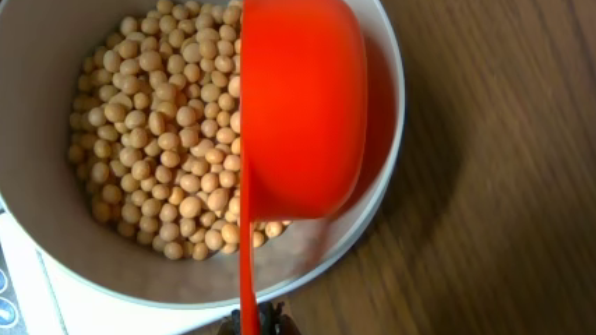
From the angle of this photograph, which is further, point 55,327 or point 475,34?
point 475,34

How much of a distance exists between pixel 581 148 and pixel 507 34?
0.064 meters

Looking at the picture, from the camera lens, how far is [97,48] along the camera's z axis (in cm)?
15.7

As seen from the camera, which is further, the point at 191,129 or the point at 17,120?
the point at 191,129

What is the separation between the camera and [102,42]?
159mm

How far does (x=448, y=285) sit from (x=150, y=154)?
0.473ft

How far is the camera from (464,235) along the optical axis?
0.706ft

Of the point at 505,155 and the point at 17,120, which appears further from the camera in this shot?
the point at 505,155

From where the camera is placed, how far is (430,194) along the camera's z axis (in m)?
0.217

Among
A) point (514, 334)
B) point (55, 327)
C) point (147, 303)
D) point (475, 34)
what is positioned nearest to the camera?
point (147, 303)

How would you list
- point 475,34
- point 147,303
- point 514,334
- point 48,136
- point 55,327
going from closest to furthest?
point 147,303 < point 48,136 < point 55,327 < point 514,334 < point 475,34

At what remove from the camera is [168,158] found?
5.99 inches

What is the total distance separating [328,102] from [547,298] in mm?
163

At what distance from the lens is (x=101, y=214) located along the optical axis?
14.6 centimetres

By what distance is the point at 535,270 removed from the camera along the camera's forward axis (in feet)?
0.711

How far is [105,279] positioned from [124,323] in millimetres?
62

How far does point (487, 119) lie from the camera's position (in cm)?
22.6

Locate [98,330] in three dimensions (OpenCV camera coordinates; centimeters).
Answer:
(-7.9, 6.4, 16.7)

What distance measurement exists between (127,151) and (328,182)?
7.3cm

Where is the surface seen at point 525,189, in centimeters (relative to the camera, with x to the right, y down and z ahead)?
(10.4, 1.1, 22.3)

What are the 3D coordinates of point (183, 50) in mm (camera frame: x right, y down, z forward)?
(-41, -42, 161)

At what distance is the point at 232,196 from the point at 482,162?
127mm

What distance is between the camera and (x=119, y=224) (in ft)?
0.494
